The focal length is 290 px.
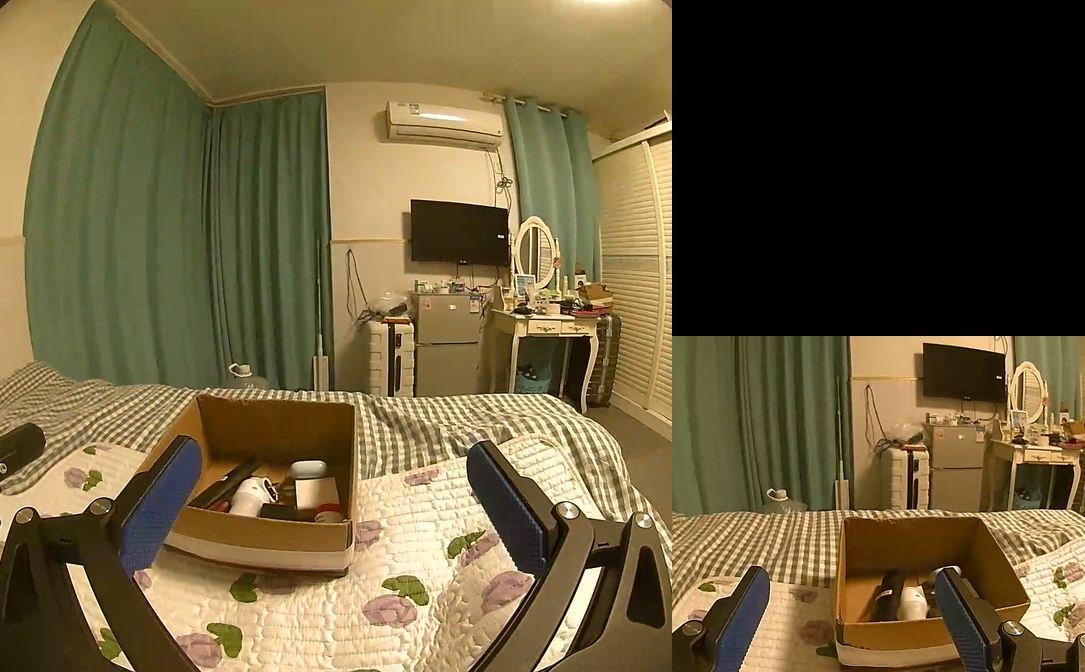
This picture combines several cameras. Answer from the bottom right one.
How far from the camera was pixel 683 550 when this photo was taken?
43.8 cm

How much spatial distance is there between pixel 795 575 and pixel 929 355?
6.713ft

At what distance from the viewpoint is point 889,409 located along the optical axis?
214.5 centimetres

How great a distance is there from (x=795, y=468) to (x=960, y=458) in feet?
4.277

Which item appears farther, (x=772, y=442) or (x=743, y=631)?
(x=772, y=442)

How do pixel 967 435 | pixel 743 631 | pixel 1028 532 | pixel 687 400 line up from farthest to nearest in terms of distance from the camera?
1. pixel 967 435
2. pixel 687 400
3. pixel 1028 532
4. pixel 743 631

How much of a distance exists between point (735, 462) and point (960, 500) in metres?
1.730

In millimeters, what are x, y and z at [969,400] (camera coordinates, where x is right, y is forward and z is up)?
(754, 2143, 832)

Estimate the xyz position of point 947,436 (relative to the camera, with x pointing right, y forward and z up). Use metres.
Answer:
(0.472, 1.864, 0.451)

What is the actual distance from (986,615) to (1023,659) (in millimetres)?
20

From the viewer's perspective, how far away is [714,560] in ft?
1.406

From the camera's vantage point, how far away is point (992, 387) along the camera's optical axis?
6.815ft

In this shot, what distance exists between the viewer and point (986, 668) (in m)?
0.062

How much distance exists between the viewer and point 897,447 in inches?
75.39

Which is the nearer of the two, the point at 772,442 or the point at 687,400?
the point at 687,400

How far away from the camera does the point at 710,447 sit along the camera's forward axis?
1.564 meters

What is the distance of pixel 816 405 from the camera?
214.2 centimetres

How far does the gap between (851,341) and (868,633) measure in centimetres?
222.9

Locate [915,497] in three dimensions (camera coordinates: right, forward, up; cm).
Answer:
(25.5, 193.8, 4.6)

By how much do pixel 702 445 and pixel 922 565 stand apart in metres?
1.564

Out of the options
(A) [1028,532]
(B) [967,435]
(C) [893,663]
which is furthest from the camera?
(B) [967,435]

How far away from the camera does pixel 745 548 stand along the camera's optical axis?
1.589ft
